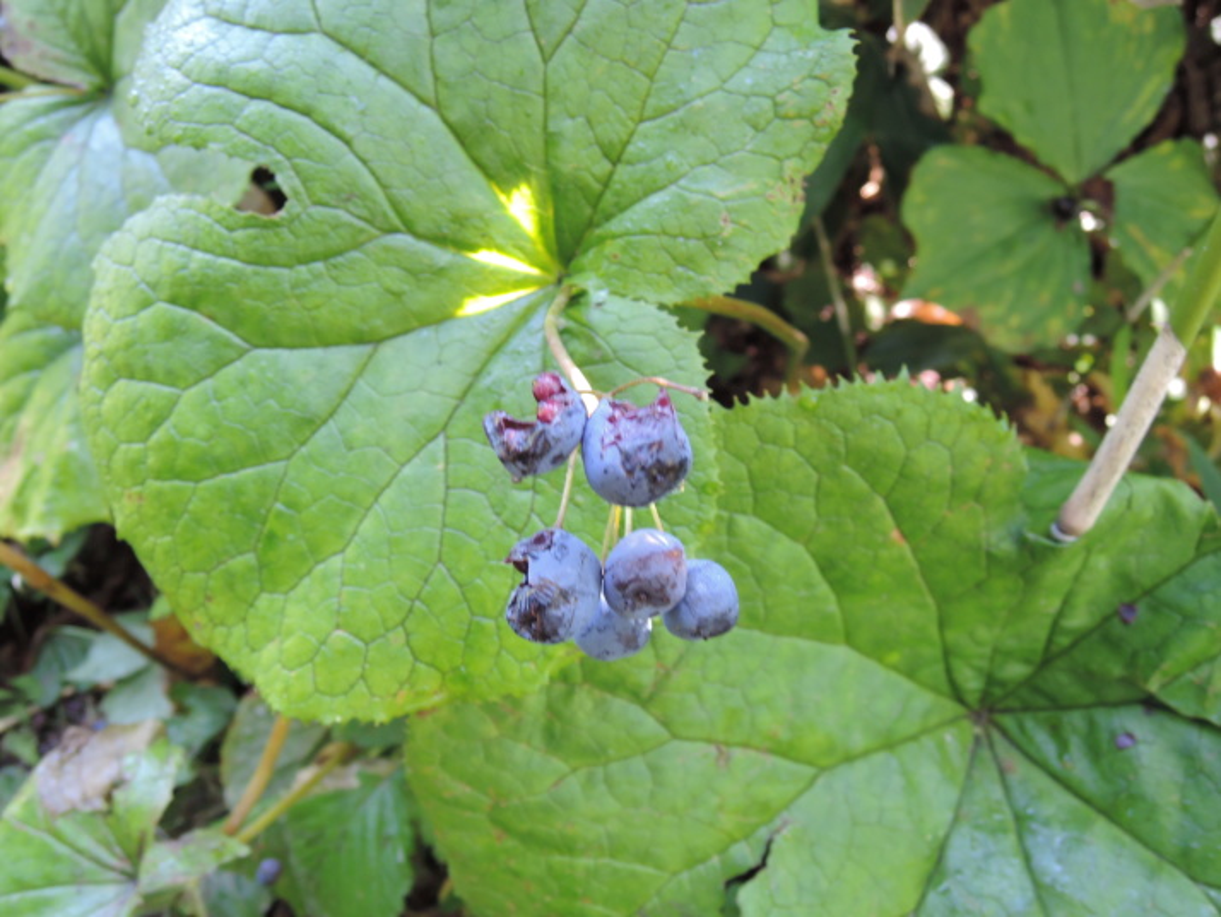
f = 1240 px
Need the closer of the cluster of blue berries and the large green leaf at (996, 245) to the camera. The cluster of blue berries.
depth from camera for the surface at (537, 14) About 16.2 centimeters.
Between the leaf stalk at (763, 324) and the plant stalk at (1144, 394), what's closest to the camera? The plant stalk.
